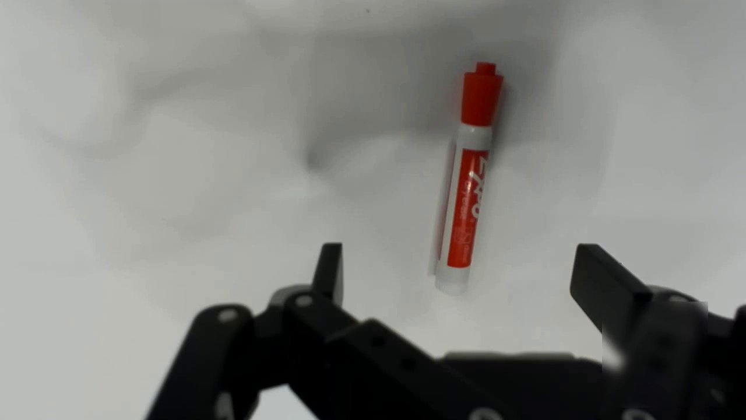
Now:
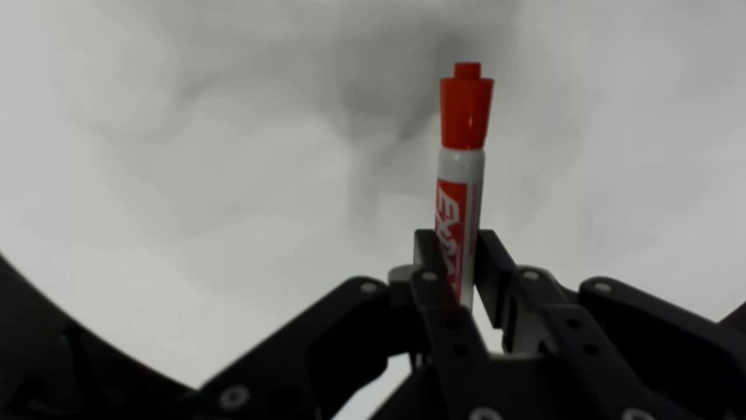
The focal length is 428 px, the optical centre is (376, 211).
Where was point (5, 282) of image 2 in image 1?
out of view
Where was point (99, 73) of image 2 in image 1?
out of view
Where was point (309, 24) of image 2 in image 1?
[215, 30]
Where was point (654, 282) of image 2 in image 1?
hidden
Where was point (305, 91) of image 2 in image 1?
[203, 106]
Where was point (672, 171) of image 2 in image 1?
hidden
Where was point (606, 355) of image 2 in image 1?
on the gripper
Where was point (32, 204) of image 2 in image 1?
out of view
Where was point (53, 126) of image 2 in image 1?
out of view
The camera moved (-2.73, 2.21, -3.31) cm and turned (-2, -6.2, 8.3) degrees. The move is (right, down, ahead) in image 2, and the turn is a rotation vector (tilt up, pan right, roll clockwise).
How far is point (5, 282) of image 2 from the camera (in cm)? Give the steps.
Match in image 1: out of view, so can't triangulate
Depth ≈ 102.5 cm
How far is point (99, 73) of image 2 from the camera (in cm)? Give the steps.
Match in image 1: out of view, so can't triangulate
Depth ≈ 24.3 cm
